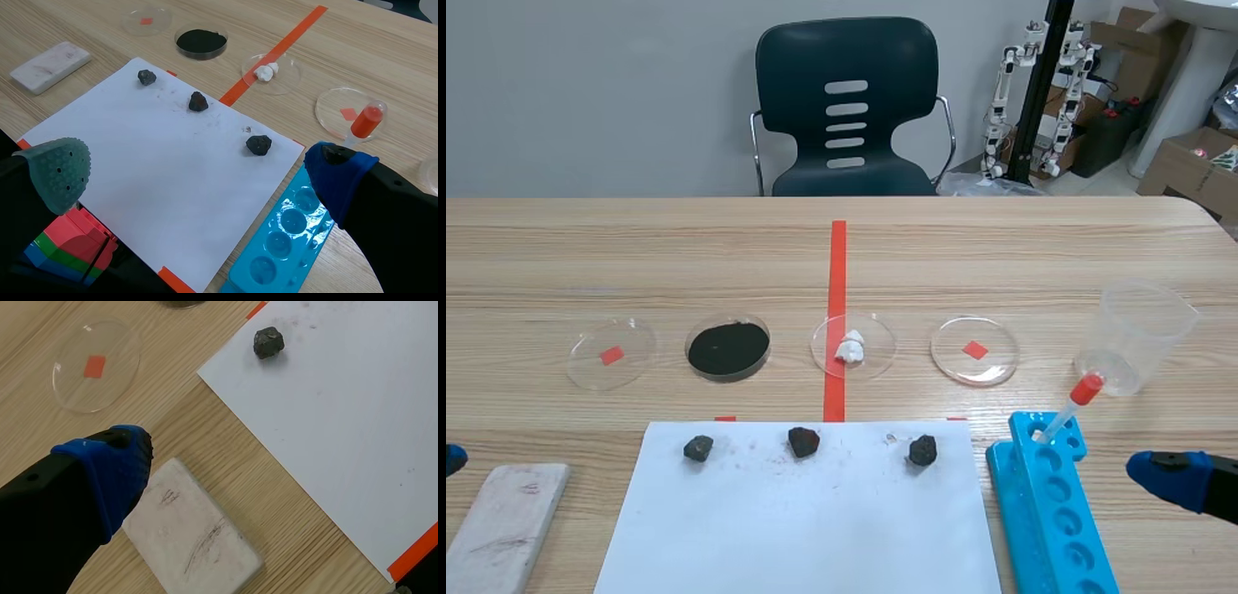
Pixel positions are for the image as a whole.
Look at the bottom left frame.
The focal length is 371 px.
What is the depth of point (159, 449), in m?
0.290
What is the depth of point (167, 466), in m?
0.269
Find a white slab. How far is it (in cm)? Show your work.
Location: (191, 554)
Opposite edges: (152, 571), (222, 511)
Apparent span = sqrt((222 - 152)^2 + (571 - 511)^2) = 92 px
Real span ≈ 6.3 cm
Distance from the camera = focal length * real span / apparent span = 371 * 6.3 / 92 = 25.4 cm
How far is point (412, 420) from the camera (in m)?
0.245
